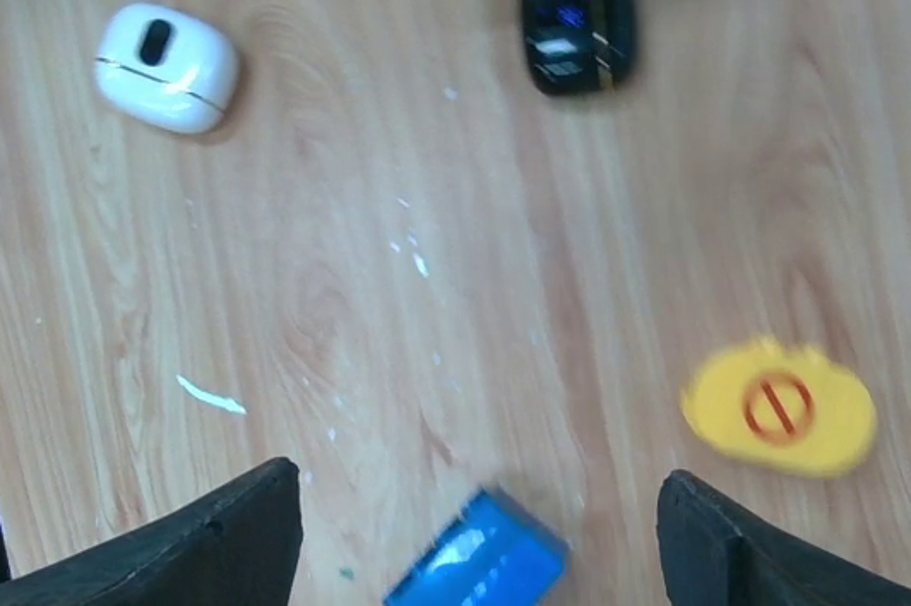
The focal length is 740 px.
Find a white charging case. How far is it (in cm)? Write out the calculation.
Pixel: (163, 59)
Endpoints: (101, 42), (231, 94)
Span in the image = sqrt((231 - 101)^2 + (94 - 42)^2) = 140 px
Real span: about 5.3 cm
Distance from the camera = focal length * real span / span in the image = 740 * 5.3 / 140 = 28.0 cm
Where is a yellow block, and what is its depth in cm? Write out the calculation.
Pixel: (778, 406)
Endpoints: (690, 383), (875, 429)
Span in the image = sqrt((875 - 690)^2 + (429 - 383)^2) = 191 px
Real span: about 6.5 cm
Distance from the camera = focal length * real span / span in the image = 740 * 6.5 / 191 = 25.2 cm
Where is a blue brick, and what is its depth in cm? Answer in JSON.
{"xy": [490, 567], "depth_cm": 27.1}
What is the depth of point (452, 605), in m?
0.273
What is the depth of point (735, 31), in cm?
28.5
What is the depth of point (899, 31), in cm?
27.8
